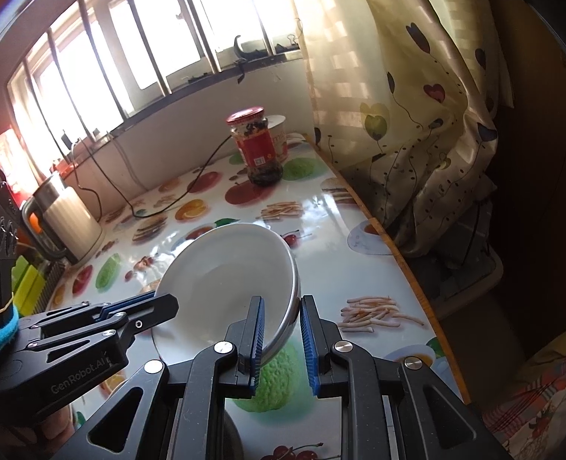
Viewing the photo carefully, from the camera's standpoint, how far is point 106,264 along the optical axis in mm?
378

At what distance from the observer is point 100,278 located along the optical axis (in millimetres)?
350

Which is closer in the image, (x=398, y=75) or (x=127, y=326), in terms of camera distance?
(x=127, y=326)

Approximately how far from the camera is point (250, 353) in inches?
2.88

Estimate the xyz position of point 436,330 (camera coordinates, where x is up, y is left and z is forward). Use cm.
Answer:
(-8.9, -14.0, 15.8)

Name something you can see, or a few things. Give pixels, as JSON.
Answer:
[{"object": "cream kettle", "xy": [71, 221]}]

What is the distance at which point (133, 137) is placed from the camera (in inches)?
19.58

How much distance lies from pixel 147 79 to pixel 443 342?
818 mm

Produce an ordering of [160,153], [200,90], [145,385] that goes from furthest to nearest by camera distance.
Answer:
[160,153] → [200,90] → [145,385]

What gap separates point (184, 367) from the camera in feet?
0.212

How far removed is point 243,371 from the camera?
67 mm

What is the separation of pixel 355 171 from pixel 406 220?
0.154 m

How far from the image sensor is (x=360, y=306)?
0.659ft

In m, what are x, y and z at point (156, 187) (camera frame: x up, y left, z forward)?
(0.131, 0.371, 0.595)

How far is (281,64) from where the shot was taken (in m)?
0.461

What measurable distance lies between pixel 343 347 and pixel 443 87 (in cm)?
52.6

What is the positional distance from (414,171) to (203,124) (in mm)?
510

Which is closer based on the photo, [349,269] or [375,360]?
[375,360]
